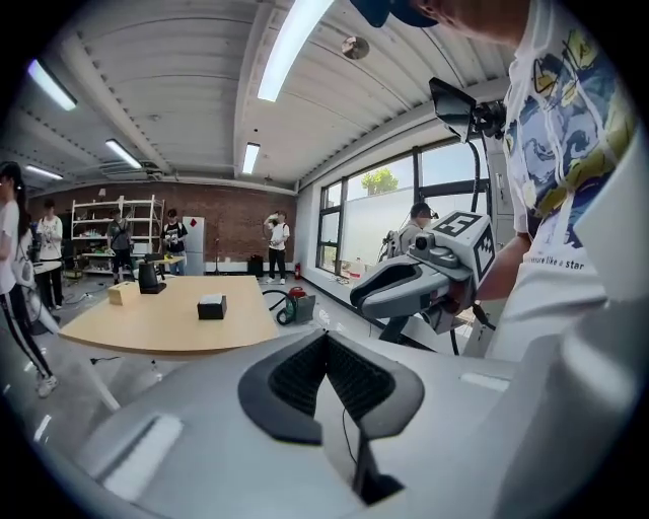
Which of the spot at pixel (357, 167) and the box at (211, 307) is the camera farther from?

the spot at pixel (357, 167)

How far does the spot at pixel (231, 235) lie from the point of view of this shot?

3.92 m

Ranking the spot at pixel (225, 257) and the spot at pixel (229, 137) by distance from the camera, which comes out farther?

the spot at pixel (225, 257)

Compute the depth of the spot at pixel (254, 295) in camera coordinates.

0.93 m

what is distance of the spot at pixel (345, 196) to the camera

3.18 m

